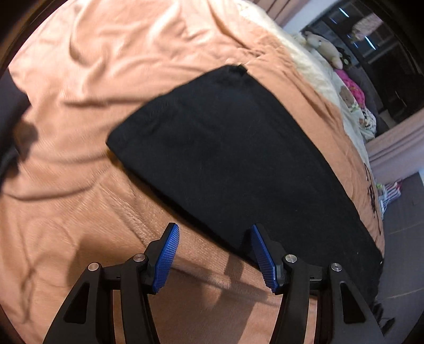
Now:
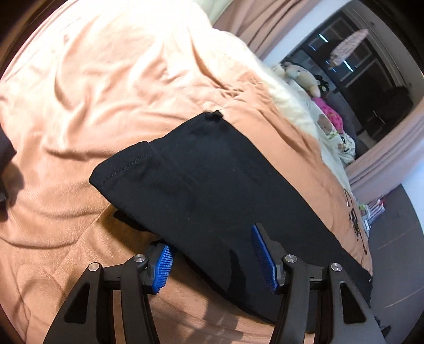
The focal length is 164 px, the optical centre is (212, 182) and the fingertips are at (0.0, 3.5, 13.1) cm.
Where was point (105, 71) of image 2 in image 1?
[123, 31]
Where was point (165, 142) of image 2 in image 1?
[189, 89]
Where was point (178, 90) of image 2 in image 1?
[200, 47]
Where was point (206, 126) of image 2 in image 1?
[230, 78]
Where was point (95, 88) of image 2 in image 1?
[114, 46]
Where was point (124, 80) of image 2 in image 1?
[143, 38]
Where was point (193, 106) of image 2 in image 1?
[215, 61]
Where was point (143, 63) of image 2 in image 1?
[162, 23]
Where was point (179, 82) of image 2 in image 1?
[200, 40]
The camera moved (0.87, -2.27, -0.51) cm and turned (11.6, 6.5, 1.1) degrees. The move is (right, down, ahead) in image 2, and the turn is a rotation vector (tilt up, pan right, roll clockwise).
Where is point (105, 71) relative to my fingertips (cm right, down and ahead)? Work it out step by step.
Match in image 1: (123, 31)
Lens distortion: too large to triangulate
Depth ~ 15.6 cm
Right of the camera ~ -15.4 cm
Down from the camera ~ -16.0 cm
Offset = (right, down, depth) - fingertips = (-15.4, -16.0, 15.6) - (0.0, 3.5, 13.1) = (-15.4, -19.5, 2.5) cm
Would the fingertips close on that exact spot? no
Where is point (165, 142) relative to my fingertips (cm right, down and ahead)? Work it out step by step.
Match in image 1: (189, 89)
Lens distortion: too large to triangulate
Depth ~ 16.5 cm
Right of the camera ~ -5.0 cm
Down from the camera ~ -4.3 cm
Offset = (right, down, depth) - fingertips = (-5.0, -4.3, 16.5) - (0.0, 3.5, 13.1) = (-5.0, -7.8, 3.4) cm
Would the fingertips close on that exact spot? no
